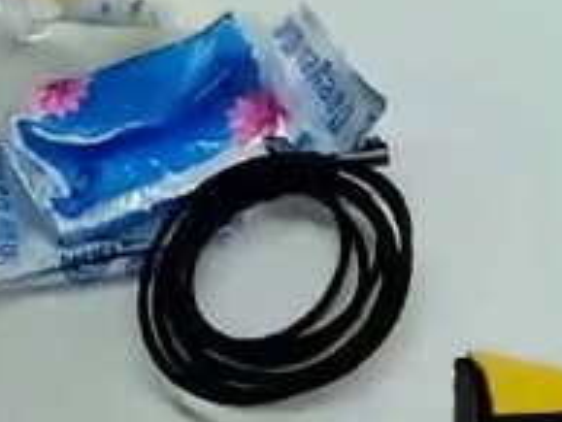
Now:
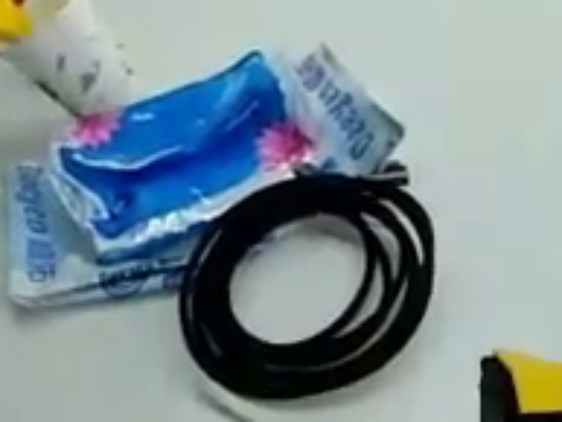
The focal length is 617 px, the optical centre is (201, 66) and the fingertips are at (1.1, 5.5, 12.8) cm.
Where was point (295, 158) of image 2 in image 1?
[268, 131]
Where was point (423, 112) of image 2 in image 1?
[410, 76]
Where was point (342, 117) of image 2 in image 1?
[320, 86]
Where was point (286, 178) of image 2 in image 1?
[258, 155]
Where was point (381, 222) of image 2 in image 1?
[356, 205]
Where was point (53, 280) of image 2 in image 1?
[14, 263]
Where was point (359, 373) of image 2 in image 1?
[331, 375]
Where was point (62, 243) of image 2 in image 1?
[24, 222]
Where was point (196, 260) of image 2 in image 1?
[160, 243]
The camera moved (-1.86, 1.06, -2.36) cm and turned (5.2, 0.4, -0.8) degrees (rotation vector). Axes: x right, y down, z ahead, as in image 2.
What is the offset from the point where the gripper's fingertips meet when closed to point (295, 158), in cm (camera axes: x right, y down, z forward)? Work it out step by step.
Same point in image 1: (268, 131)
Lens distortion: small
With the camera's turn undone = (268, 131) rotated by (-5.2, -0.4, 0.8) degrees = (263, 189)
Shift in x = 263 - 295 = -32 px
Pixels from centre = 263 - 201 = 62 px
Depth = (focal length × move right - pixels from centre × move ahead) / shift = (617 × (-1.86) - 62 × (-2.36)) / (-32) = (-1147.62 - (-146.32)) / (-32) = -1001.3 / (-32) = 31.3 cm
Right of the camera ≈ 4.8 cm
Down from the camera ≈ 4.8 cm
Offset = (right, down, depth) - fingertips = (4.8, 4.8, 31.3) - (1.1, 5.5, 12.8) = (3.7, -0.7, 18.5) cm
Is that point where the fingertips would close? no
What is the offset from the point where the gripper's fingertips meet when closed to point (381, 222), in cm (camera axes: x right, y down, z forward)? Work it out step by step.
Same point in image 1: (356, 205)
Lens distortion: noticeable, but triangulation still works here
With the camera's turn undone = (356, 205) rotated by (-5.2, -0.4, 0.8) degrees = (353, 267)
Shift in y = 267 - 222 = 45 px
Pixels from centre = 267 - 66 = 201 px
Depth = (focal length × move down - pixels from centre × move ahead) / shift = (617 × 1.06 - 201 × (-2.36)) / 45 = (654.02 - (-474.36)) / 45 = 1128.38 / 45 = 25.1 cm
Right of the camera ≈ 7.7 cm
Down from the camera ≈ 6.7 cm
Offset = (right, down, depth) - fingertips = (7.7, 6.7, 25.1) - (1.1, 5.5, 12.8) = (6.6, 1.2, 12.3) cm
Is that point where the fingertips would close? no
